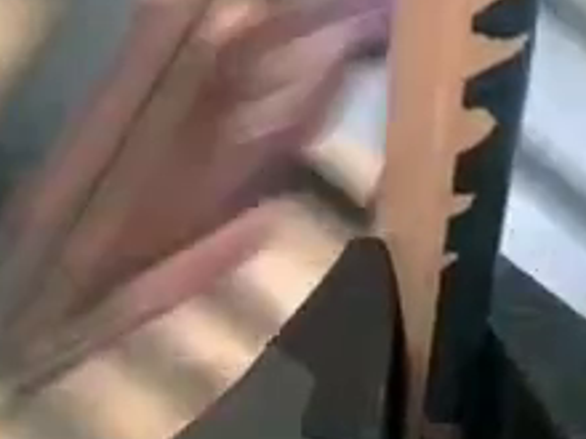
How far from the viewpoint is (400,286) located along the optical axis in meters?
0.09

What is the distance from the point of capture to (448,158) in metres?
0.07

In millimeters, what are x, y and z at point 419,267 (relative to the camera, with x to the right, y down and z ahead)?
(12, 4, 80)

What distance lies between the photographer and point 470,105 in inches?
2.53

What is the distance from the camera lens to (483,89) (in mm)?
63

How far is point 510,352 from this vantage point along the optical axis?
7.4 centimetres

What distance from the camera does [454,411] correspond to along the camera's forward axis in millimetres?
81

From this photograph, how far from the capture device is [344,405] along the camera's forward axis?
65 millimetres

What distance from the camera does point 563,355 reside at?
0.240ft

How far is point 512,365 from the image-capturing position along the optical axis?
0.07 metres
